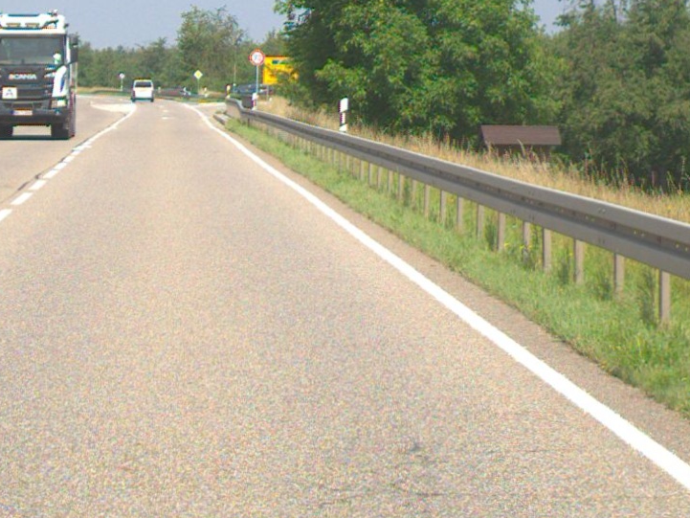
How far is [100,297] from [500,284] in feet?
11.4

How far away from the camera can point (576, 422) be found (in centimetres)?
1485

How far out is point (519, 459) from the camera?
13352 millimetres

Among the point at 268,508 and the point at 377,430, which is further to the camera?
the point at 377,430

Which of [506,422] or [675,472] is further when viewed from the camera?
[506,422]

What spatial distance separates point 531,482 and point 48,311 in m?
9.40

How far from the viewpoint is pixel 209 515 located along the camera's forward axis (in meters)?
11.5

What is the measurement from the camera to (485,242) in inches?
1150

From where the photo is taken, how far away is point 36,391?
52.3 feet

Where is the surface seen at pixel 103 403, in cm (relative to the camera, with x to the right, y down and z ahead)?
(-114, 68, 1549)

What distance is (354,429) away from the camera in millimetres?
14419

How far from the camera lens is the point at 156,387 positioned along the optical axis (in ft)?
53.5

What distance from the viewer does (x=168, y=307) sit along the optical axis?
22041 mm

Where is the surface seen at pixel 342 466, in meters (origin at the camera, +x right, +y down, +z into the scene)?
(-0.01, 0.82, 13.02)

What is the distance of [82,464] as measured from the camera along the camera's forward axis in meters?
13.0

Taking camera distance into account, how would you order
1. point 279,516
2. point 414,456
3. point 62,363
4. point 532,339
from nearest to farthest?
point 279,516, point 414,456, point 62,363, point 532,339

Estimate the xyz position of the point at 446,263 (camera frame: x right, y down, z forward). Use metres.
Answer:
(0.84, 0.04, 27.30)

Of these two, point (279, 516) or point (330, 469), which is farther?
point (330, 469)

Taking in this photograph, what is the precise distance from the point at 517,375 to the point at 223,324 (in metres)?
3.82

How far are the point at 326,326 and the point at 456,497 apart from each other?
8.14m

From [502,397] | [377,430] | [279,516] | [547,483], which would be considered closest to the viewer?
[279,516]

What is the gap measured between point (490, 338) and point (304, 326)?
50.4 inches

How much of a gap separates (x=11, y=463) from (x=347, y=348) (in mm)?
6126
